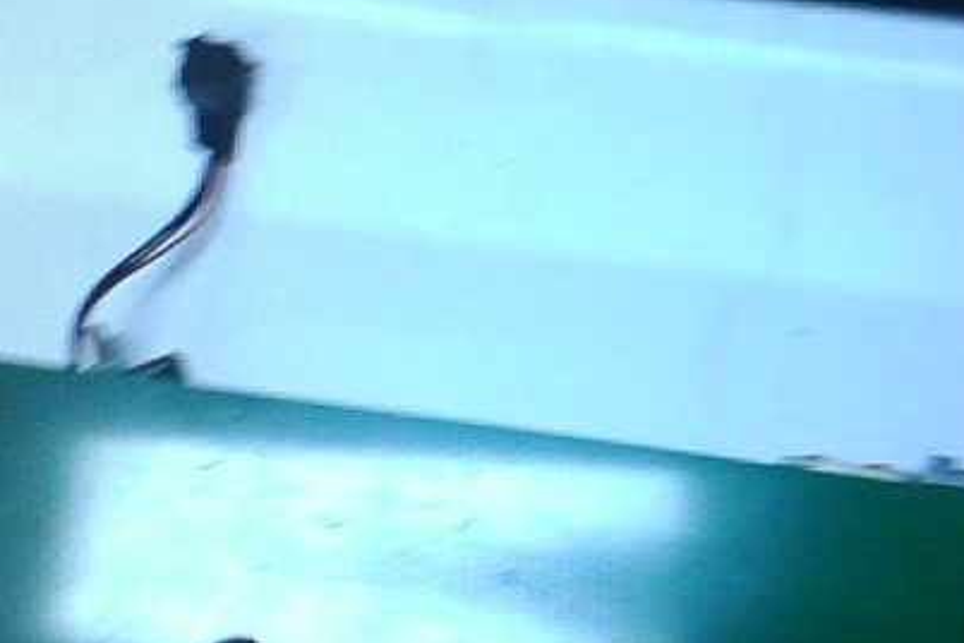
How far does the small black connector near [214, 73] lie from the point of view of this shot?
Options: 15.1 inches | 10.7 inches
15.1 inches

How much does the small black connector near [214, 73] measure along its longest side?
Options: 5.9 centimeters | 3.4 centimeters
3.4 centimeters

